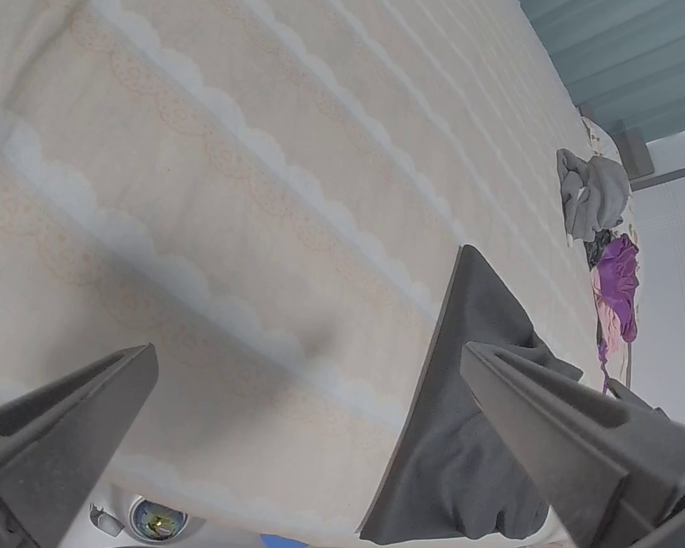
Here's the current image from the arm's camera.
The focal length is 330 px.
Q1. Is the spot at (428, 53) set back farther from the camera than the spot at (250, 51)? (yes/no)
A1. yes

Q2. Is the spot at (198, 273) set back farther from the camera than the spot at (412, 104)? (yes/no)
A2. no

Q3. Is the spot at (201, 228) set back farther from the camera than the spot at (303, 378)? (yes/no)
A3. no

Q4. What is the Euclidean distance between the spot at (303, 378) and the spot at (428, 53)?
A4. 0.311 m

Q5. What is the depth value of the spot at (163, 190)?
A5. 0.122 m

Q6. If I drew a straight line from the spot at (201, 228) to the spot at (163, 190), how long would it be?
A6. 0.023 m

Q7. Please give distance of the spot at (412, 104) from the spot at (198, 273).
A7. 0.216 m

